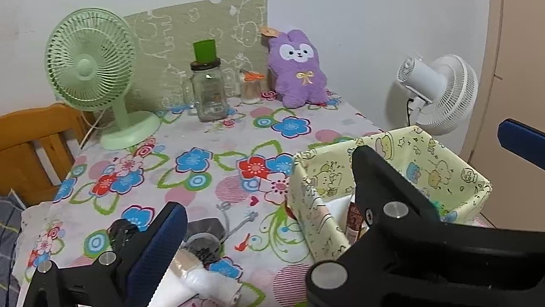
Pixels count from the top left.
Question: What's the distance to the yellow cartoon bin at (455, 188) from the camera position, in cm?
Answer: It's about 27.1 centimeters away.

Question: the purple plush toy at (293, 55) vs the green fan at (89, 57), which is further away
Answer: I'd go with the purple plush toy.

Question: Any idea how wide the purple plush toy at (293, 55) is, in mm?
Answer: It measures about 117 millimeters.

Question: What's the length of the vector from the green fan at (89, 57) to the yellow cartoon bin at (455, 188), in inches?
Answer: It comes to 24.6 inches.

